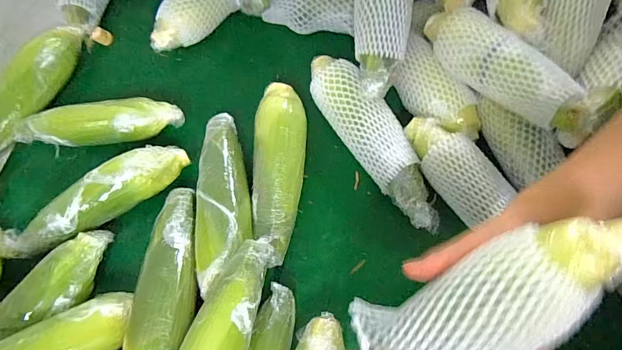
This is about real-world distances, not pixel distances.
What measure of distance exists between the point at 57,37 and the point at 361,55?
449 millimetres

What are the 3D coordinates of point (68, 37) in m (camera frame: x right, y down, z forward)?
(-0.358, -0.203, 0.615)

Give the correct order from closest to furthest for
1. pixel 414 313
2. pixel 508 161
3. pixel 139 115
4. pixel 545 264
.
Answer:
pixel 545 264 < pixel 414 313 < pixel 508 161 < pixel 139 115

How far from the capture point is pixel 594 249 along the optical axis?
22.7 centimetres

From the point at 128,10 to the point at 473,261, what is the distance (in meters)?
0.663

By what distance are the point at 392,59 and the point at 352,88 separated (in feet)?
0.195

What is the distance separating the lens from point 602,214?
0.903 feet

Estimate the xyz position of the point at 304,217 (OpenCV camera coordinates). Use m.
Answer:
(-0.008, 0.056, 0.522)

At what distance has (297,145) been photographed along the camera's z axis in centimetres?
49.5

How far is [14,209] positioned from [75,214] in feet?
0.509

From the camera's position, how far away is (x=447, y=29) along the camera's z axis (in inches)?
19.00

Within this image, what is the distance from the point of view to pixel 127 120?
536 mm

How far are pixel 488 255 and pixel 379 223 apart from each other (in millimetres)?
254

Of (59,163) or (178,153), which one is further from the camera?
(59,163)

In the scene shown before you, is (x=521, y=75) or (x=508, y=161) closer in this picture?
(x=521, y=75)

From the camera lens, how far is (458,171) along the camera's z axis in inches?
18.01

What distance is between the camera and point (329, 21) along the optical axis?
1.947 ft

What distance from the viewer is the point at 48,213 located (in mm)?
494

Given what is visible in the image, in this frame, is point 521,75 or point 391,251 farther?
point 391,251

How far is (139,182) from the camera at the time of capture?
1.645ft

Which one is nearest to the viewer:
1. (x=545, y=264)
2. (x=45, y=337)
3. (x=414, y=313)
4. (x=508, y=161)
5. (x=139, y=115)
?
(x=545, y=264)

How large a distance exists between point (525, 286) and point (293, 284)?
0.299m

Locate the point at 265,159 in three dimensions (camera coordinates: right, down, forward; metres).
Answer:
(-0.055, -0.019, 0.492)
